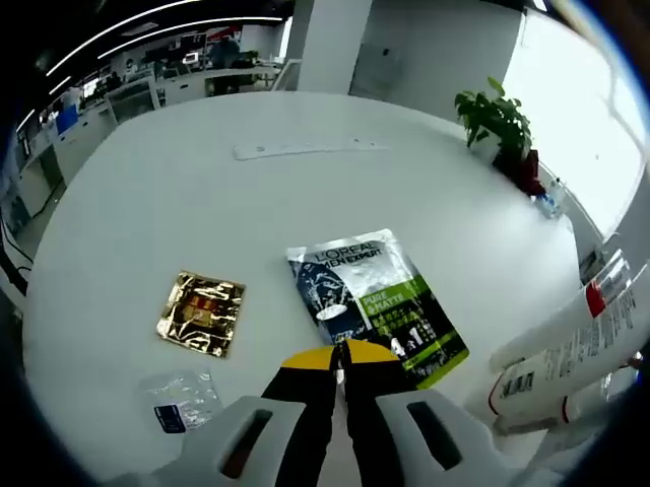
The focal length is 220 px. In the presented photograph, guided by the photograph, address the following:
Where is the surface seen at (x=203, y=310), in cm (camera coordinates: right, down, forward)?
(-9.8, 5.2, 14.0)

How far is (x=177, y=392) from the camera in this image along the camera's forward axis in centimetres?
9.4

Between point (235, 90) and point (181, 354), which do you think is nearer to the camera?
point (181, 354)

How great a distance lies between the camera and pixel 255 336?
139 millimetres

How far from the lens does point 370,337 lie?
0.497ft

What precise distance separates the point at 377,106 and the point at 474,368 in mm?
953

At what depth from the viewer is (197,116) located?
0.42 m

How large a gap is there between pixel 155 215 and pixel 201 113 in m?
0.45

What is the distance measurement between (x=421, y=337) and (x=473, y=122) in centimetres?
82.7

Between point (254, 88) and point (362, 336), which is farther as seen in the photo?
point (254, 88)

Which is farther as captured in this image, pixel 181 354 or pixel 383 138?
pixel 383 138

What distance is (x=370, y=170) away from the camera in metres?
0.33

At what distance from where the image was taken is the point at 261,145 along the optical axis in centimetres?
32.8

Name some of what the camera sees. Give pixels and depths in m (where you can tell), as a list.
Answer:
- white strip [309, 148]: 0.342 m
- gold sachet [200, 312]: 0.139 m
- small clear packet [178, 395]
- white bottles [569, 351]
- potted plant [493, 117]: 0.501 m

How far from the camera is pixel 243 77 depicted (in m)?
2.26

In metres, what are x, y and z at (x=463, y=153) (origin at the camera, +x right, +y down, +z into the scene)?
(0.466, -0.313, 0.595)

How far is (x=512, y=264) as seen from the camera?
251 millimetres

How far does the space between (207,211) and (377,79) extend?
10.841ft
